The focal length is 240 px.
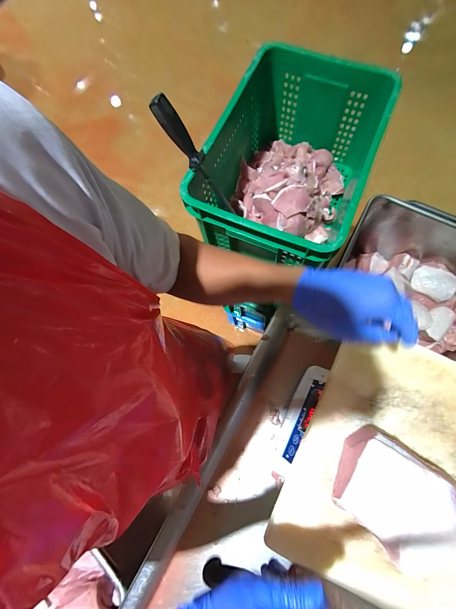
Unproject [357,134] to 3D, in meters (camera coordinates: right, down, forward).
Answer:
(0.398, -0.509, 0.754)

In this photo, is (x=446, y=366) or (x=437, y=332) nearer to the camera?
(x=446, y=366)

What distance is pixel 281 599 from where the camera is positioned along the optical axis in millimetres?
207

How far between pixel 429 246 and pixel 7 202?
1248 mm

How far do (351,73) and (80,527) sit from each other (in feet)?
3.187

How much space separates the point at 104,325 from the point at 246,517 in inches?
21.41

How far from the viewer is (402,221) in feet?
3.062

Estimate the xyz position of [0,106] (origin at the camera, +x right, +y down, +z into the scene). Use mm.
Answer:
(-133, -115, 168)

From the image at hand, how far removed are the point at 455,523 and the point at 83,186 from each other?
21.19 inches

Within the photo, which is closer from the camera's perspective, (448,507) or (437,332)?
(448,507)

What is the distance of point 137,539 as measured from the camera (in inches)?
23.13

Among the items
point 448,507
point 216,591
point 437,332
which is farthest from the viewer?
point 437,332

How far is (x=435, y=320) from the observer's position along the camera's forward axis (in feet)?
3.081

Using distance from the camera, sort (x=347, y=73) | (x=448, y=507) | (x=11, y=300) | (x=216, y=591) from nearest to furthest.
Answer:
(x=11, y=300) < (x=216, y=591) < (x=448, y=507) < (x=347, y=73)

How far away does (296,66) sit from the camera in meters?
0.700

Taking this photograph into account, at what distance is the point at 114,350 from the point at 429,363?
1.556ft

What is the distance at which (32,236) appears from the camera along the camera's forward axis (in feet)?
0.479

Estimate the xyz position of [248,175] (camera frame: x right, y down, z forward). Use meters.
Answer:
(0.069, -0.384, 0.769)

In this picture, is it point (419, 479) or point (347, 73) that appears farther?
point (347, 73)

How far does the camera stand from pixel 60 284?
0.152m

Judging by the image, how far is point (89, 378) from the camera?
6.46 inches

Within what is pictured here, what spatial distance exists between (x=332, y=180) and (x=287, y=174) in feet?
0.786

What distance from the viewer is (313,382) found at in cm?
47.9
